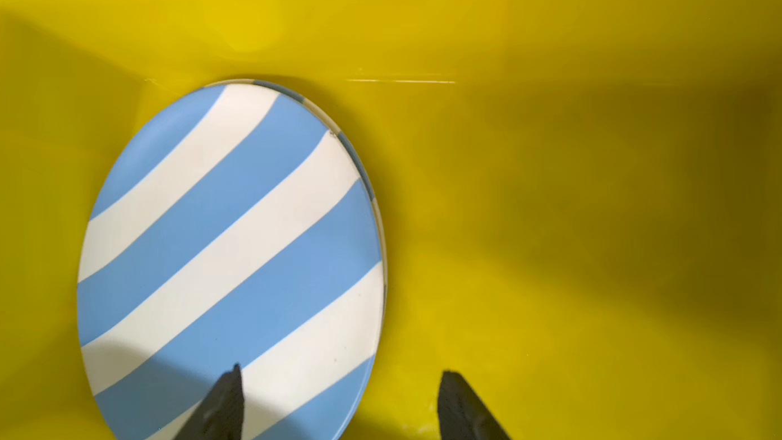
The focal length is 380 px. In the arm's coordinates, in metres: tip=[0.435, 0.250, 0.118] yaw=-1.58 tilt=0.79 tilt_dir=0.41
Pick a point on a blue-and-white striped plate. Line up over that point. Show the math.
Blue-and-white striped plate: at (232, 254)
Where the gripper would land: (407, 335)
Error right in the picture ≈ -0.093 m
Error up in the picture ≈ 0.037 m
Picture right, in the arm's axes = (cos(yaw), sin(yaw)) = (cos(-1.58), sin(-1.58)) = (-0.009, -1.000)
Picture up, in the arm's axes = (-sin(yaw), cos(yaw)) = (1.000, -0.009)
Move = error right × picture right + error up × picture up = -0.093 × (-0.009, -1.000) + 0.037 × (1.000, -0.009) = (0.038, 0.093) m
New position = tip + move = (0.435, 0.250) + (0.038, 0.093) = (0.473, 0.343) m
Length of the move = √(0.038² + 0.093²) = 0.100 m
Lined up before the move (within 0.02 m)? 0.100 ≥ 0.02, so no
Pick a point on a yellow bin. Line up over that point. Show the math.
Yellow bin: at (591, 53)
Where the gripper would land: (407, 335)
Error right in the picture ≈ 0.081 m
Error up in the picture ≈ 0.101 m
Picture right, in the arm's axes = (cos(yaw), sin(yaw)) = (cos(-1.58), sin(-1.58)) = (-0.009, -1.000)
Picture up, in the arm's axes = (-sin(yaw), cos(yaw)) = (1.000, -0.009)
Move = error right × picture right + error up × picture up = 0.081 × (-0.009, -1.000) + 0.101 × (1.000, -0.009) = (0.100, -0.082) m
New position = tip + move = (0.435, 0.250) + (0.100, -0.082) = (0.535, 0.168) m
Length of the move = √(0.100² + (-0.082)²) = 0.129 m
Lined up before the move (within 0.02 m)? 0.129 ≥ 0.02, so no
